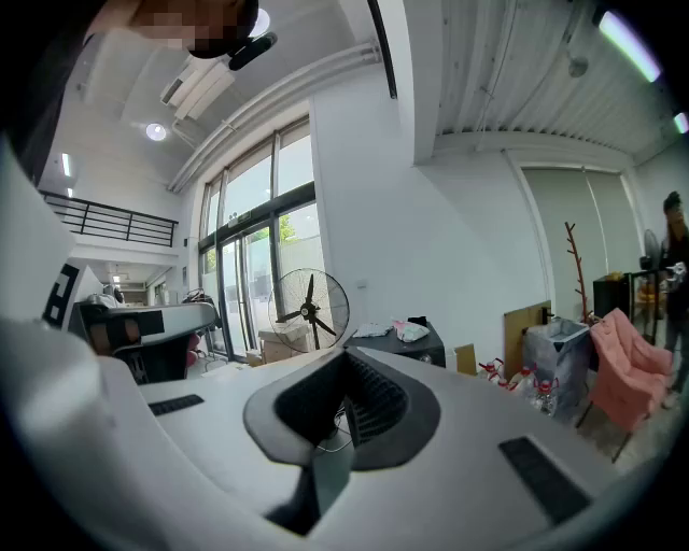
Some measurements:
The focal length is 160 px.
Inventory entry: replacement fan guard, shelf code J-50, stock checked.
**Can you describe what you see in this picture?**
I see a bright, high-ceilinged room with white walls, tall windows, a large black fan, a pink chair on the right and a person standing at the right edge.

**Range to the standing fan at x=308, y=308? Round it.**
Roughly 5ft.

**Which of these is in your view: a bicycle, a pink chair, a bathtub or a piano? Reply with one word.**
Chair

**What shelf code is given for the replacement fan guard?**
The shelf code for the replacement fan guard is J-50.

